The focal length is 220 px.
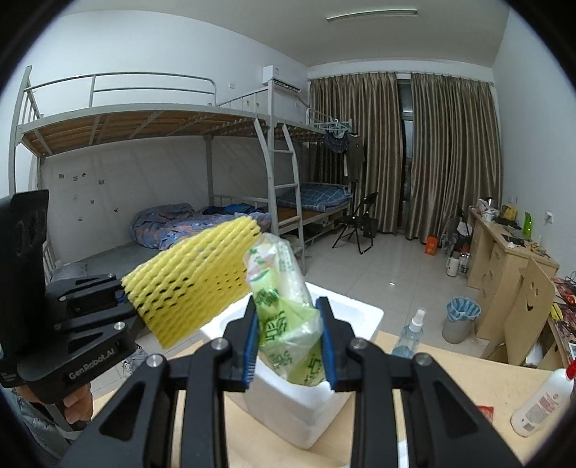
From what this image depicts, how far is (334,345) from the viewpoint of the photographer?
7.8cm

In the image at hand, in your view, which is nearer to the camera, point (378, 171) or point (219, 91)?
point (219, 91)

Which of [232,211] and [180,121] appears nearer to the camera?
[180,121]

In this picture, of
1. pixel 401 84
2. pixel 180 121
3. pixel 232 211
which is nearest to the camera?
pixel 180 121

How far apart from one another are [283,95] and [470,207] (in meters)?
3.284

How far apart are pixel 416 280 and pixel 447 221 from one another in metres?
1.254

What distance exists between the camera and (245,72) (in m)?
2.279

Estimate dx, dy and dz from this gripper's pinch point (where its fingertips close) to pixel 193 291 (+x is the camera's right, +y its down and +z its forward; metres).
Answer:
(-0.063, -0.006, 0.005)

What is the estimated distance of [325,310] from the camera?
100mm

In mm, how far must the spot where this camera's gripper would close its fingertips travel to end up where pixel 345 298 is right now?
190

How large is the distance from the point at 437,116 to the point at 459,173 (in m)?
0.887

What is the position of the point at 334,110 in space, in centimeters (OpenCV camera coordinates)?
(79.5, -228.7, 320.1)

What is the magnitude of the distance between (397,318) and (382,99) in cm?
314.1

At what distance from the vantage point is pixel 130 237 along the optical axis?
1721 mm

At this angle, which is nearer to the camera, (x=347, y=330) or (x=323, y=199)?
(x=347, y=330)

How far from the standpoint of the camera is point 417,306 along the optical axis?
1596 mm

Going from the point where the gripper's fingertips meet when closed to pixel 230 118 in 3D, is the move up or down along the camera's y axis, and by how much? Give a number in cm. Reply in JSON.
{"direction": "up", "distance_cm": 104.0}

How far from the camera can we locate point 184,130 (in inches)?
69.01

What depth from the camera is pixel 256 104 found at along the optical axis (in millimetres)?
2590

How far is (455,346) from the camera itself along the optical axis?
1.101 metres

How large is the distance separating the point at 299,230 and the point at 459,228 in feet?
6.538

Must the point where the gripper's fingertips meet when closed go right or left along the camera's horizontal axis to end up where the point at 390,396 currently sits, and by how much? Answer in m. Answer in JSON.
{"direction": "right", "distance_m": 0.029}

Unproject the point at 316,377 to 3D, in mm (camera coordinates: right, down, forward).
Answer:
(15, 67, 97)

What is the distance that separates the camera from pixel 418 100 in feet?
7.633

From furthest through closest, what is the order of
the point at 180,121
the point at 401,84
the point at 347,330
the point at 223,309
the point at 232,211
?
the point at 401,84 > the point at 232,211 > the point at 180,121 > the point at 223,309 > the point at 347,330

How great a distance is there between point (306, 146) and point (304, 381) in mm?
4060

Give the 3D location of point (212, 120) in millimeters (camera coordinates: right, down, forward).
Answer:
(-604, -1002, 1498)
